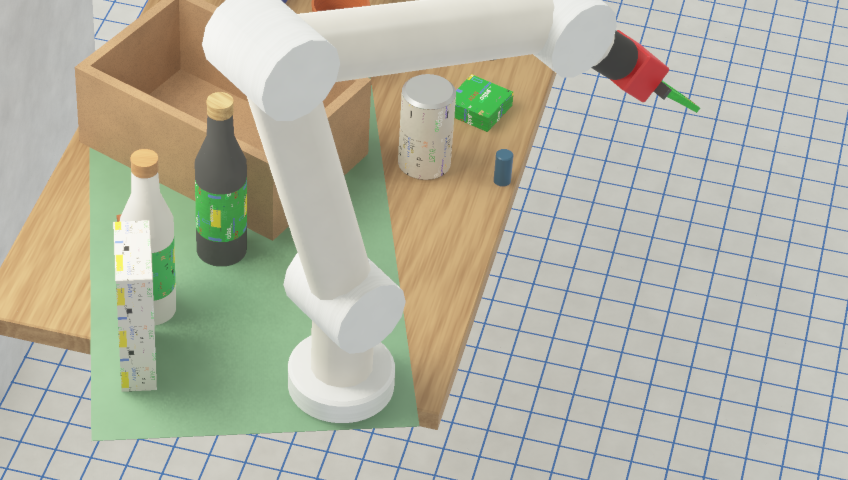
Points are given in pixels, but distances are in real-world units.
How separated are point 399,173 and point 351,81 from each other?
0.449 feet

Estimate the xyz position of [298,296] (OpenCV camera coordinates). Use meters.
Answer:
(-0.136, 0.061, 2.606)

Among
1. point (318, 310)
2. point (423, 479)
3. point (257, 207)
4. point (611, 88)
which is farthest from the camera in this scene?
point (611, 88)

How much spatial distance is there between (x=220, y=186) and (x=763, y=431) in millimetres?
1341

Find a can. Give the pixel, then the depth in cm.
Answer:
(426,126), 291.6 cm

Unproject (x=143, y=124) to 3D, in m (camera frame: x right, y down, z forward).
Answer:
(-0.339, -0.139, 2.904)

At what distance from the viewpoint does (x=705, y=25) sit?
455.6 cm

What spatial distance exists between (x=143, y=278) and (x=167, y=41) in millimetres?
557

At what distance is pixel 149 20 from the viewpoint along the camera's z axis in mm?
2994

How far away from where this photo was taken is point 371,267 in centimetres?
259.2

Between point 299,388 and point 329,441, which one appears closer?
point 299,388

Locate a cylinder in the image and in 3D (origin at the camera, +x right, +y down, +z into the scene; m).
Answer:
[503,167], at (0.098, -0.089, 2.956)

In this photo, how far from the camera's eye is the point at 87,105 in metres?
2.947

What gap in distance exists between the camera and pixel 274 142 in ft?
7.764

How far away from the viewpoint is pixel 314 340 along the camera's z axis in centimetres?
264.5

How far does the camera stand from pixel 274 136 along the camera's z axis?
2358 mm

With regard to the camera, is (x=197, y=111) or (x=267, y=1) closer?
(x=267, y=1)

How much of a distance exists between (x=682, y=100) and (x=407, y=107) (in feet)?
1.116

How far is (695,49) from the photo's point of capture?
14.766 ft
